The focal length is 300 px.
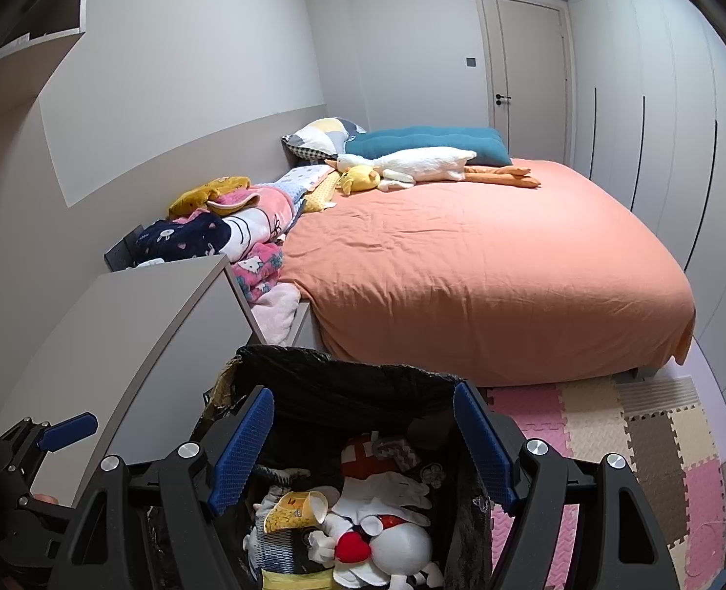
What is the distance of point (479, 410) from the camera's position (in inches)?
3.75

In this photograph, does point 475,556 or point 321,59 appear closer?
point 475,556

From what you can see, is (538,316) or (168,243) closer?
(168,243)

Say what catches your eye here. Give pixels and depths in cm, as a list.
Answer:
- yellow cup-shaped toy (295, 511): 33.0 cm
- red heart (352, 547): 28.6 cm
- yellow chick plush (361, 179): 140.6 cm
- long white goose plush (422, 164): 141.1 cm
- black bag (344, 374): 34.9 cm
- grey cabinet (134, 315): 38.0 cm

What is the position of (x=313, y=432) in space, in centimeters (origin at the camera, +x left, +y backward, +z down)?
(7.7, -42.2, 21.1)

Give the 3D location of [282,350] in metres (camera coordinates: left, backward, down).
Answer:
(0.101, -0.364, 0.069)

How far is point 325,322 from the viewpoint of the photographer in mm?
894

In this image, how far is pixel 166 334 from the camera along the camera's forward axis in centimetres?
34.0

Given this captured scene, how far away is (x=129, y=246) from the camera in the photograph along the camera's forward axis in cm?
67.8

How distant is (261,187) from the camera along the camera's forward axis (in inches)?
40.85

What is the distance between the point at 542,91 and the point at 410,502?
327.3 cm

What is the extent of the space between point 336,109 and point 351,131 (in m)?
0.823

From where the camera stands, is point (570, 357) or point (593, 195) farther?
point (593, 195)

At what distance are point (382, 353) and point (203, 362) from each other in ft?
1.930

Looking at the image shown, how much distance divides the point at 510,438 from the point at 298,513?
355 mm

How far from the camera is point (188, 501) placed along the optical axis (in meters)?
0.052

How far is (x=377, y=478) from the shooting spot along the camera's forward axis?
0.390 m

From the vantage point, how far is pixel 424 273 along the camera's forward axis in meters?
0.846
